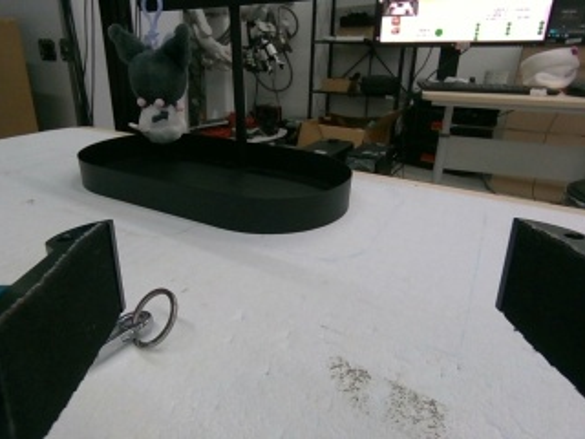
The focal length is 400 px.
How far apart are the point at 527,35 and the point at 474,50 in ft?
4.68

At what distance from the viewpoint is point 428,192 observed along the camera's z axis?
0.41 meters

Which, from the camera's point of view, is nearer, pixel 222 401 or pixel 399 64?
pixel 222 401

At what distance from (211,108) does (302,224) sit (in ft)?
10.24

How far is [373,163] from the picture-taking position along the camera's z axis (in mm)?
1770

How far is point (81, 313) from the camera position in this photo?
7.1 centimetres

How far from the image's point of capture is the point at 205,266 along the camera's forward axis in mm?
260

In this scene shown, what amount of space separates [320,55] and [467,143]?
1946 millimetres

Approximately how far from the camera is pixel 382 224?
1.105 ft

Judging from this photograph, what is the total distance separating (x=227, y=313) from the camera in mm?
215

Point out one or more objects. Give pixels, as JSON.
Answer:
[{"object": "keyring", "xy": [145, 324]}]

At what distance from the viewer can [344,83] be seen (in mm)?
2969

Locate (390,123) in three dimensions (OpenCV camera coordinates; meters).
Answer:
(0.664, -0.656, 2.762)

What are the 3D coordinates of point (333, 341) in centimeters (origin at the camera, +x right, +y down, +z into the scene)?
(2.0, 6.0, 19.9)

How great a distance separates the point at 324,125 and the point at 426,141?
0.71 m

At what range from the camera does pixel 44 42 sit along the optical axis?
199.9cm

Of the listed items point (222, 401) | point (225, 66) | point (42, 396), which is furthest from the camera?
point (225, 66)

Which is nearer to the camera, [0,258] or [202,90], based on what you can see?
[0,258]
